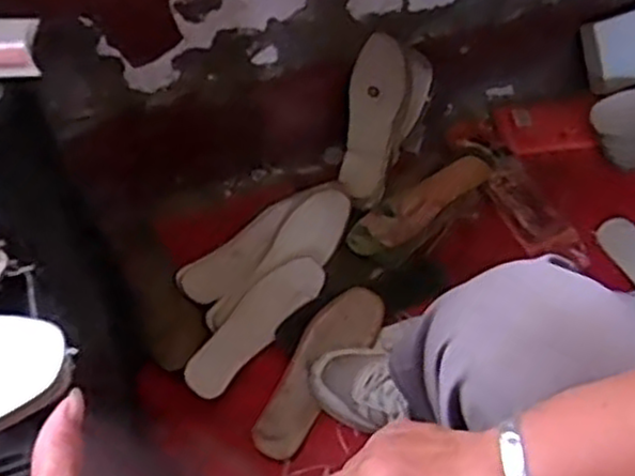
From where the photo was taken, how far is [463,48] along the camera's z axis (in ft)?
3.44

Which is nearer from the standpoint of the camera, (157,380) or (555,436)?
(555,436)

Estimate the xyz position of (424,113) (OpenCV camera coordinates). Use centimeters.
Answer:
(14.9, -16.9, 106.6)

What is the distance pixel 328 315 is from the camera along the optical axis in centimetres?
93.5

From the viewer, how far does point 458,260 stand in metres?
0.99

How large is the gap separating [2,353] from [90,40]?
18.85 inches

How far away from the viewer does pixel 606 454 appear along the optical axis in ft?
1.20

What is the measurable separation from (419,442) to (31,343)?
0.692 feet

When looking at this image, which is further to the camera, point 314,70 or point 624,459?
point 314,70

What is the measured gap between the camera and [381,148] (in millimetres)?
1053

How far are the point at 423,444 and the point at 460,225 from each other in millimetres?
634

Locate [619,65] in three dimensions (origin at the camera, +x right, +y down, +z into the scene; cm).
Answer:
(43.3, -24.6, 110.0)

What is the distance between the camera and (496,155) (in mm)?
1052

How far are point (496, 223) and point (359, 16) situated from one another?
12.39 inches

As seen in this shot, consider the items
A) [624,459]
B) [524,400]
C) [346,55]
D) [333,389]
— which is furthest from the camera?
[346,55]

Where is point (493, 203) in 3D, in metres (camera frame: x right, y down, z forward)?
(0.236, -0.045, 1.026)

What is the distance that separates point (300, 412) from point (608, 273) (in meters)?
0.44

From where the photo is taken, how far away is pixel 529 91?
117.5cm

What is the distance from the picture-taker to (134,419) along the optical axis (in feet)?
2.85

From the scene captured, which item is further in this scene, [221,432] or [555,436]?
[221,432]

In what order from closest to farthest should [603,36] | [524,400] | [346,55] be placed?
[524,400], [346,55], [603,36]

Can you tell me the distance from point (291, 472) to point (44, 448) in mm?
514

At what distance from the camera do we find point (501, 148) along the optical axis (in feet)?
3.47
